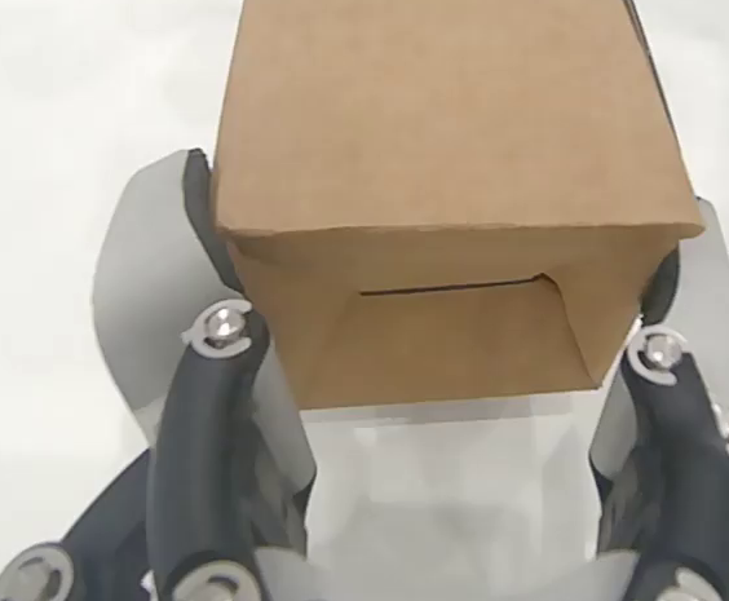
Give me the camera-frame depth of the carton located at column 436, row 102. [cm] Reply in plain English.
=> The camera sees the carton located at column 436, row 102 at a depth of 10.4 cm.
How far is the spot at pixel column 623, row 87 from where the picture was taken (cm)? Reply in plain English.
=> The spot at pixel column 623, row 87 is at a depth of 10.3 cm.
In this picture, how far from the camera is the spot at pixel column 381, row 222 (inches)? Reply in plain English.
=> Looking through the camera, the spot at pixel column 381, row 222 is about 3.7 in away.
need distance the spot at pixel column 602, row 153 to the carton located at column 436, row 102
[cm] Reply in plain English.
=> The 3D distance between the spot at pixel column 602, row 153 and the carton located at column 436, row 102 comes to 3.0 cm.
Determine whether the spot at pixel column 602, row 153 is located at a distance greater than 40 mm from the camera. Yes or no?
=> Yes.
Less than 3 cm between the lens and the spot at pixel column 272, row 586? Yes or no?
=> No.
